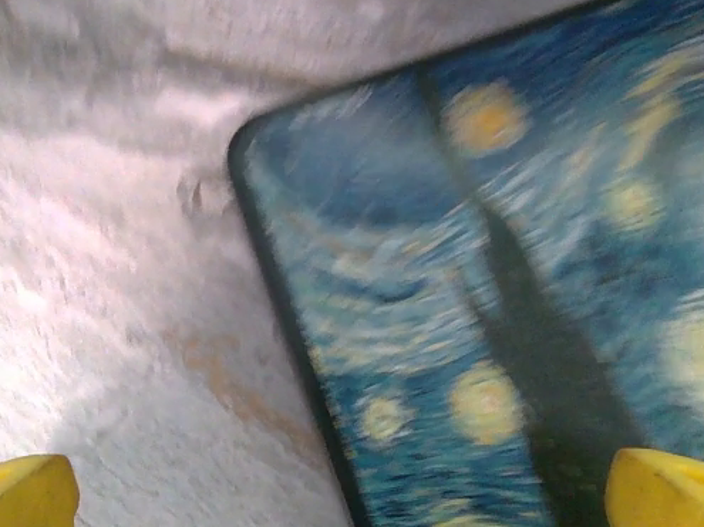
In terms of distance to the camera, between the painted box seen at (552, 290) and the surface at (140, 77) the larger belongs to the surface at (140, 77).
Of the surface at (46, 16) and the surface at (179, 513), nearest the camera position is the surface at (179, 513).
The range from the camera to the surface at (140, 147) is 22 cm.
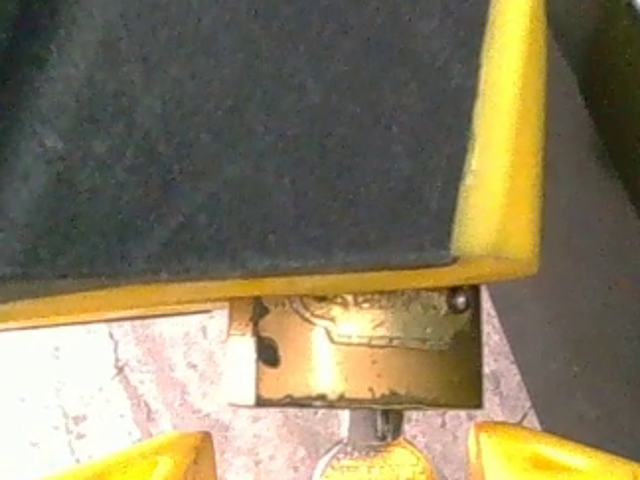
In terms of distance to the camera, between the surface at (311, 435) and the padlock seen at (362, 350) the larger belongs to the surface at (311, 435).
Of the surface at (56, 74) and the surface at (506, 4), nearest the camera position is the surface at (56, 74).
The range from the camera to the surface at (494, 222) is 6 cm.
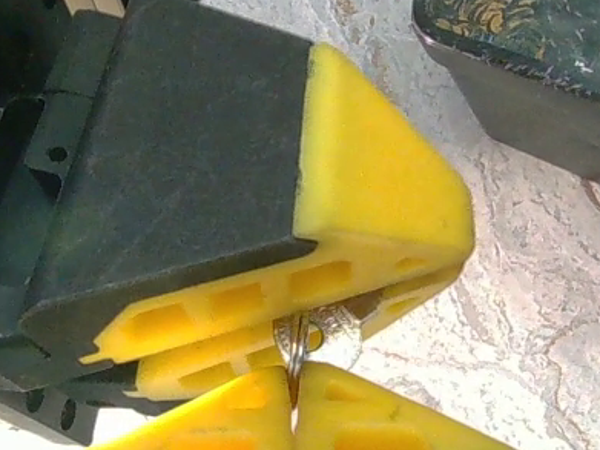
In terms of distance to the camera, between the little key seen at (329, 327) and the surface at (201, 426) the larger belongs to the little key seen at (329, 327).
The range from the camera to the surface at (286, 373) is 9 cm.
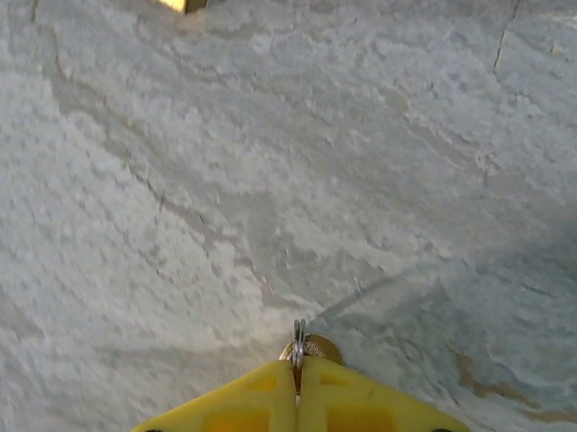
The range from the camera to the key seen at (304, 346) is 10 cm.
